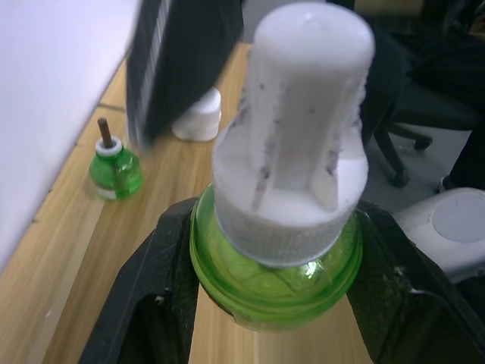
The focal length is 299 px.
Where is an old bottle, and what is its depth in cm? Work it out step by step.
Pixel: (115, 172)
Opposite edges: (91, 177), (125, 148)
Size in the image = sqrt((125 - 91)^2 + (177 - 148)^2) = 45 px
Actual size: about 4.2 cm
Distance = focal length * actual size / size in the image = 299 * 4.2 / 45 = 27.9 cm
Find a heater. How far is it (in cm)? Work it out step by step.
Pixel: (198, 122)
Opposite edges: (184, 140), (221, 103)
Size in the image = sqrt((221 - 184)^2 + (140 - 103)^2) = 52 px
Actual size: about 6.0 cm
Distance = focal length * actual size / size in the image = 299 * 6.0 / 52 = 34.5 cm
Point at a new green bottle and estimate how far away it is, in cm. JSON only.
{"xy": [274, 266], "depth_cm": 6.1}
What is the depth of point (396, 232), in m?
0.07
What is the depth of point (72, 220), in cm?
27.1
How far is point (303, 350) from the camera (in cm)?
21.4
